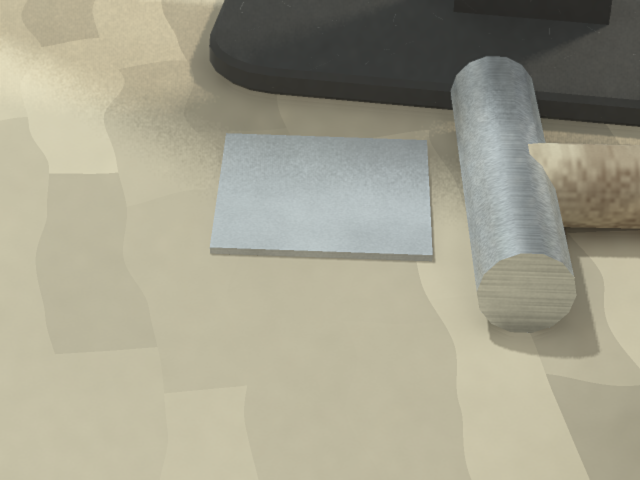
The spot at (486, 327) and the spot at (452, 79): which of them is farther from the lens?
It's the spot at (452, 79).

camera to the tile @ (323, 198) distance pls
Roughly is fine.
20 in or so.

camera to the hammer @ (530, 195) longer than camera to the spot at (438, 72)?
no

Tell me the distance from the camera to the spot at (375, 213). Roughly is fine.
It's roughly 20 in from the lens.

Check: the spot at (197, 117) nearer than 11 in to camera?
no

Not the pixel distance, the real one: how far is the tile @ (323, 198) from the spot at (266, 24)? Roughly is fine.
I'd say 4 in.

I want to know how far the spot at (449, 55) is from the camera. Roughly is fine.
22 in.

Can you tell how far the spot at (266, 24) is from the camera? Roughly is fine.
Looks like 23 in.

